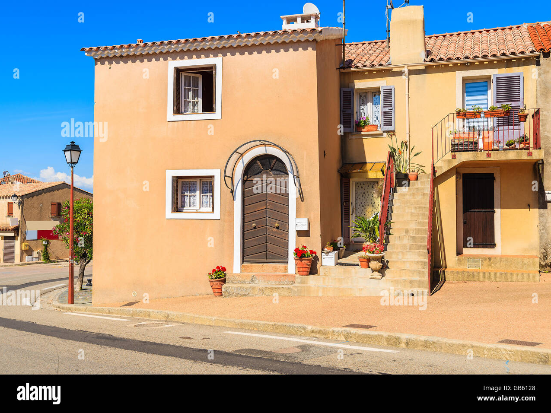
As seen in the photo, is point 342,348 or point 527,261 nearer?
point 342,348

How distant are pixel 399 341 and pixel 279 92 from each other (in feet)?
23.4

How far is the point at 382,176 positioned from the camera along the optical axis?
556 inches

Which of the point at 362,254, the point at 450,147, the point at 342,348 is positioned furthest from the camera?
the point at 450,147

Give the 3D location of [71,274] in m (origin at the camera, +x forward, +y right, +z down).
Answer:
(14.13, -5.86, 1.94)

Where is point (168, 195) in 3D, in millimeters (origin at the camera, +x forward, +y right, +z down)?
(12761, -2782, -275)

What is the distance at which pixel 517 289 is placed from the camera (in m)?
10.9

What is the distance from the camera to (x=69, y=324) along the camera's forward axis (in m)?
9.81

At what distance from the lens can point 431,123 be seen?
14.2m

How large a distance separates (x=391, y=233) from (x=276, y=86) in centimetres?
457

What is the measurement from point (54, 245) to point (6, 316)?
92.5 feet

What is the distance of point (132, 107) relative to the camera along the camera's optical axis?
43.2 ft

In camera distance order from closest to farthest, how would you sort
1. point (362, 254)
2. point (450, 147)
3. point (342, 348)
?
point (342, 348)
point (362, 254)
point (450, 147)

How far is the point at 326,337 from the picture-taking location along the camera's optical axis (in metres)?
7.70

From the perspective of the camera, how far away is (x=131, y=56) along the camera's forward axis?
13161 millimetres

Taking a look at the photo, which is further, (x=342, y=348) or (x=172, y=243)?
(x=172, y=243)

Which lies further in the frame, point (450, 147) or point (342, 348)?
point (450, 147)

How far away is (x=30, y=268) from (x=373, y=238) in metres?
27.0

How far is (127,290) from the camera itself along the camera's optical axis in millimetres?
13122

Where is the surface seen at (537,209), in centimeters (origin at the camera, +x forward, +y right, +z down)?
(1310, 699, 8)

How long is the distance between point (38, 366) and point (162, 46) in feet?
29.7

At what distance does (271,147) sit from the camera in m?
12.1

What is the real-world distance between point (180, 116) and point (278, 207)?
3497mm
